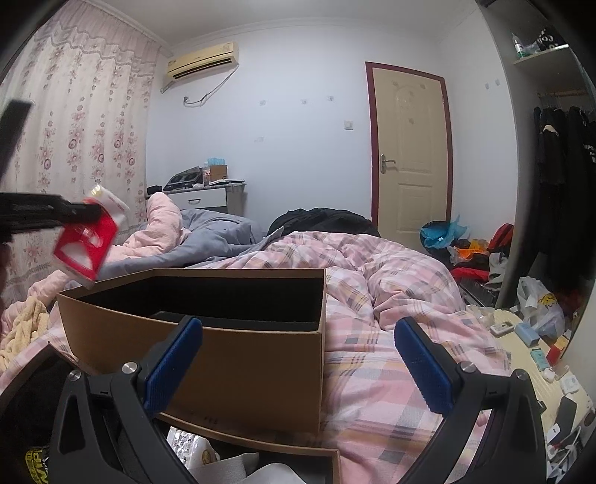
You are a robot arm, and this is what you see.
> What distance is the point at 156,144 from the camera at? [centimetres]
227 cm
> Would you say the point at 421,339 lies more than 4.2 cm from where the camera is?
yes
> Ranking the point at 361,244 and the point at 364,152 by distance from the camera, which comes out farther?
the point at 364,152
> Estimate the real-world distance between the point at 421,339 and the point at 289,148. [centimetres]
250 cm
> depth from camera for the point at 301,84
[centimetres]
202 cm
